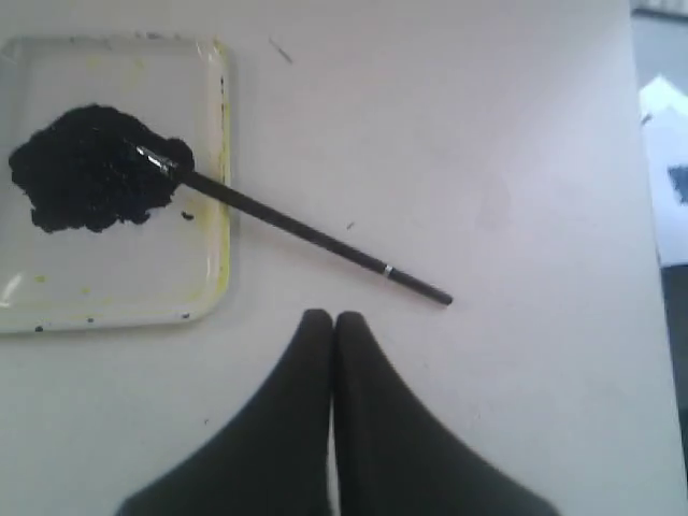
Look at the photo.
How much farther from the viewer is point (x=665, y=366) than point (x=470, y=466) in centimetres? Digits only.
Answer: 32.3
Depth reading at point (x=663, y=471) in centimetres? Digits only.
Answer: 35.5
Point (x=528, y=23) or point (x=513, y=478), farther from camera?
Answer: point (x=528, y=23)
Could you estimate how far point (x=654, y=482) is from the camera in centimetres? Digits only.
Answer: 35.2
Estimate, in the real 3D scene, the distance from point (x=528, y=23) to point (x=654, y=482). I need it in centimetres. Digits only.
Answer: 41.3
Now find how far point (x=18, y=204) is from point (x=513, y=478). I need it in centimetres. Digits only.
Answer: 44.6
is point (x=18, y=204) closer than 56 centimeters to the camera
Answer: Yep.
If I drew a straight line from point (x=665, y=366) to point (x=470, y=466), how long would it be in centimetres? Digits only.
Answer: 39.6
